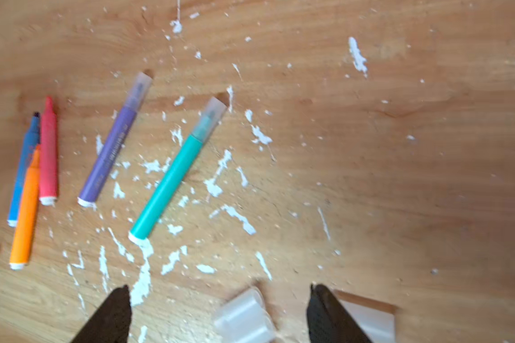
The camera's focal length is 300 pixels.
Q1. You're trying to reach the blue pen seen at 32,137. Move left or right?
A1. Left

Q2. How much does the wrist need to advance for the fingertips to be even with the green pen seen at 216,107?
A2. 17.6 centimeters

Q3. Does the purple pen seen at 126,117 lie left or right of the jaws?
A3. Left

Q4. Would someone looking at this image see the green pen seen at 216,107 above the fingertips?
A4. Yes

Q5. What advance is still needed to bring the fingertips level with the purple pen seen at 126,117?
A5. 20.9 centimeters

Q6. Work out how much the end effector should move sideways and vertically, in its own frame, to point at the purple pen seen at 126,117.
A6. Left: 8.8 centimeters, then down: 3.7 centimeters

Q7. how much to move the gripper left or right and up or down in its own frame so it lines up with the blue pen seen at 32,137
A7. Left: 21.5 centimeters, then down: 8.2 centimeters

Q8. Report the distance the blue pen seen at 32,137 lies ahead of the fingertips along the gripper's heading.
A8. 25.3 centimeters

